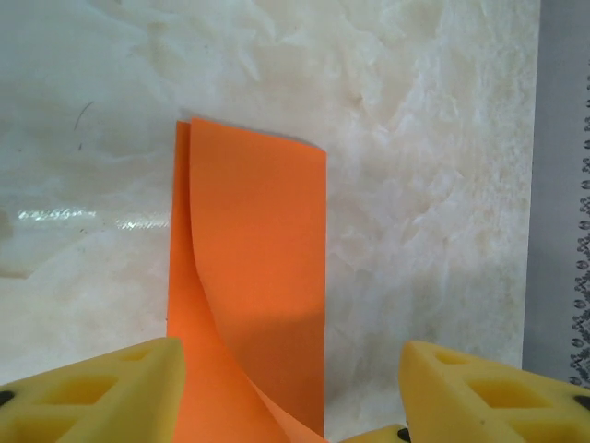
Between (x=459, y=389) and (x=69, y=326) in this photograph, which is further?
(x=69, y=326)

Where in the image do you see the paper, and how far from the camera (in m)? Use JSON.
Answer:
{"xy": [263, 277], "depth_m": 0.196}

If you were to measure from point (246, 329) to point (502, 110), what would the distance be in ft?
1.29

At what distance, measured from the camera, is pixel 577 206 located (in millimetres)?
537

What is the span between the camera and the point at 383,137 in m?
0.26

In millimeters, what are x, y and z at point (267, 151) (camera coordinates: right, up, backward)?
(-11, 39, -193)

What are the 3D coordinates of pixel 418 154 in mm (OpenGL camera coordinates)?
(105, 57, -295)

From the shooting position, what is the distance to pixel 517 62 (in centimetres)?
43.5

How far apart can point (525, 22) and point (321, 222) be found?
1.410ft

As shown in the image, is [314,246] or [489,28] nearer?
[314,246]

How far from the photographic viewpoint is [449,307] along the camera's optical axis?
1.143 ft

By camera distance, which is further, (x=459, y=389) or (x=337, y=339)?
(x=337, y=339)

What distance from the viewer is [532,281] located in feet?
1.90

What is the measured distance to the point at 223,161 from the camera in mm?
176

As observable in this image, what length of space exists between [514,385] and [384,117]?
0.730 feet

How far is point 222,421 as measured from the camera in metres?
0.18

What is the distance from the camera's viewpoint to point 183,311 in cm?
16.8

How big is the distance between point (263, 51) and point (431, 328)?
10.69 inches
